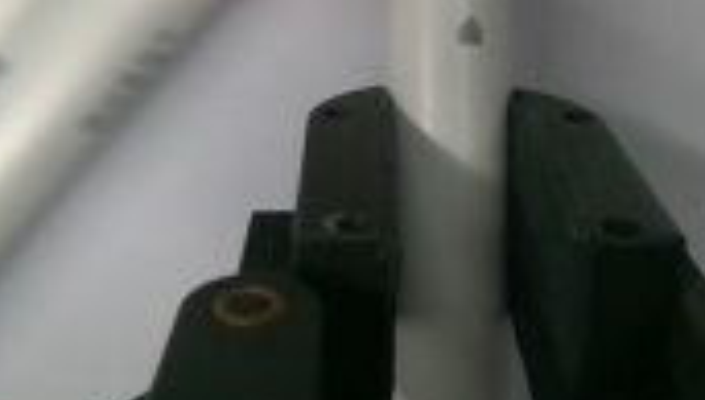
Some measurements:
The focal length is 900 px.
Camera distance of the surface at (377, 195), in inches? 3.1 in.
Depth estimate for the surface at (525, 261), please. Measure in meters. 0.088 m.
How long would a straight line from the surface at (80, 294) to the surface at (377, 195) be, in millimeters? 72 mm.
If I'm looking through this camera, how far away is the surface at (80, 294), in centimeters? 13.5 cm.
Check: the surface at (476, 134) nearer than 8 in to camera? Yes.
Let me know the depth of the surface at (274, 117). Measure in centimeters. 13.1 cm.
